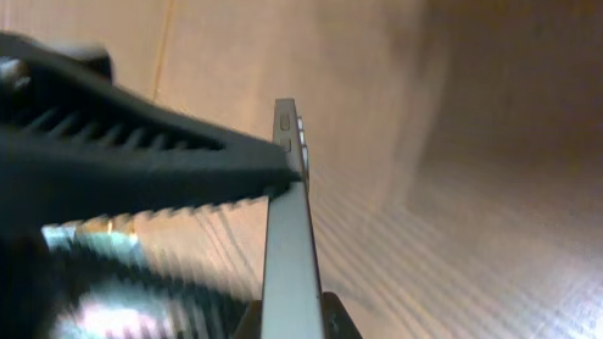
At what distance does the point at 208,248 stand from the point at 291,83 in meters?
0.22

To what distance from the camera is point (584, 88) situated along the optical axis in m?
0.16

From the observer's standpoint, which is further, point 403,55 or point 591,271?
point 403,55

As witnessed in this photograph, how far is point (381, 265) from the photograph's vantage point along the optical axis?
0.23 meters

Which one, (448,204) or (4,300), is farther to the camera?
(448,204)

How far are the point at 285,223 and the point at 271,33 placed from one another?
0.979 feet

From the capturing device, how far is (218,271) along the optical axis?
16.24 inches

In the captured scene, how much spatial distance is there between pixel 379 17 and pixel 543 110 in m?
0.12

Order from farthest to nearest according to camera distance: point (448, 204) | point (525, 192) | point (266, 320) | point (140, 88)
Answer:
1. point (140, 88)
2. point (448, 204)
3. point (525, 192)
4. point (266, 320)

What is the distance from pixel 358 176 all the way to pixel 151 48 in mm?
525

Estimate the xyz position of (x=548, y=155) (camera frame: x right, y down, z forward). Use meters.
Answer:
(0.100, -0.005, 0.164)

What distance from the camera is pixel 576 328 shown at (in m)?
0.15

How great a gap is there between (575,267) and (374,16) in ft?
0.58

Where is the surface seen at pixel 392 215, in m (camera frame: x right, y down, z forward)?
(0.052, 0.026, 0.227)

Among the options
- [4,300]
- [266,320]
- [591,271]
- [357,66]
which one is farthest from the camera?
[357,66]

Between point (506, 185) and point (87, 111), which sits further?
point (506, 185)

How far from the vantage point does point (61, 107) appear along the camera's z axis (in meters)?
0.09

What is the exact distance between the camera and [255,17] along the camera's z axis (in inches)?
15.41

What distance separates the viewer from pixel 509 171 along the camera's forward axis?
176 millimetres

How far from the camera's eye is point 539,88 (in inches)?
6.69

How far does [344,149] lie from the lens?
0.27m

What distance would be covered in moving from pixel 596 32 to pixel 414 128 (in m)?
0.09

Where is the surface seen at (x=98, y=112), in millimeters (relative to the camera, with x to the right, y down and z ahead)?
(-48, -13, 91)
